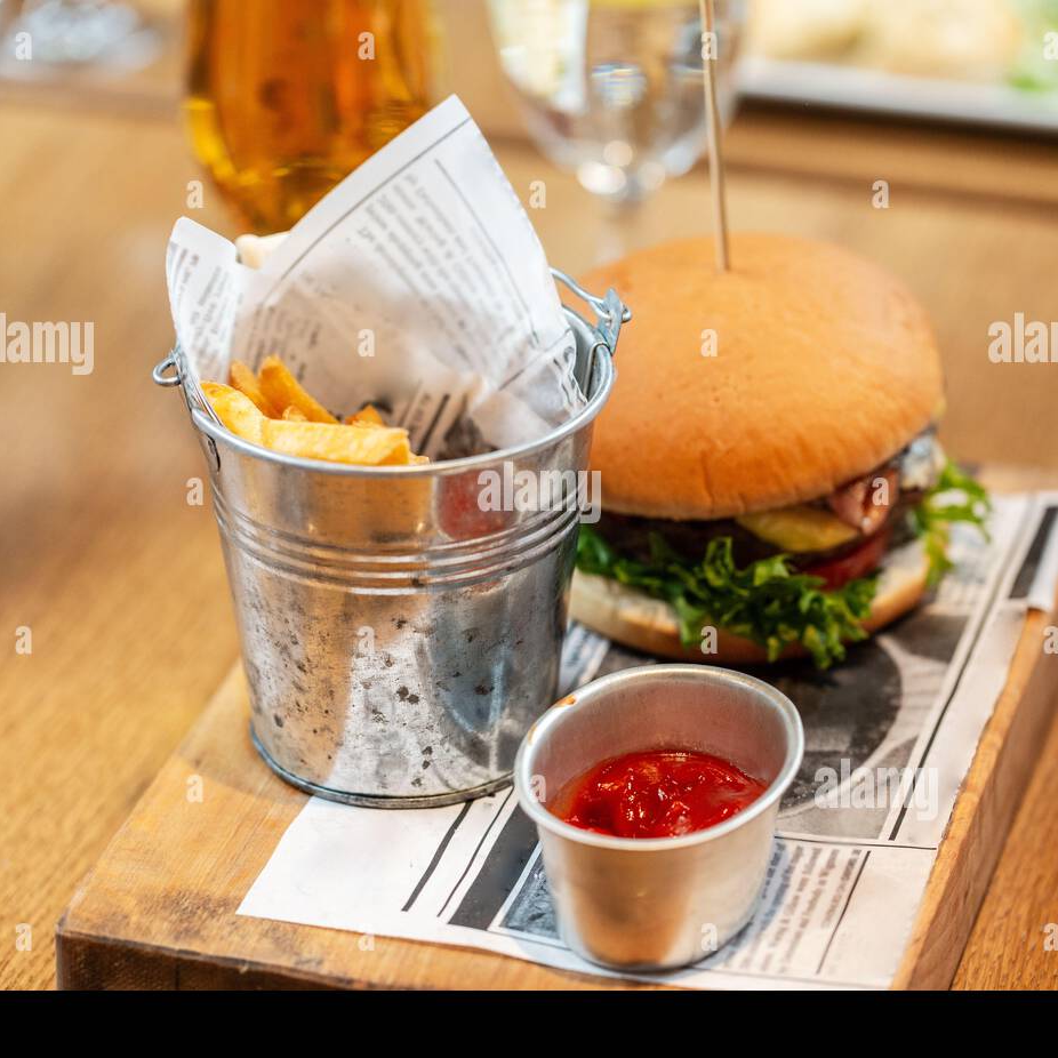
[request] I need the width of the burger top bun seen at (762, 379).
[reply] Approximately 9.9 centimeters.
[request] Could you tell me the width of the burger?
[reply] Approximately 11.4 centimeters.
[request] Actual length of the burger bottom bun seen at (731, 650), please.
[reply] About 10.3 centimeters, I think.
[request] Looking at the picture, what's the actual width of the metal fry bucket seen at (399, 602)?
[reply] It's about 13.2 centimeters across.
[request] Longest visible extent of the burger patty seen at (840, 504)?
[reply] It measures roughly 9.5 centimeters.
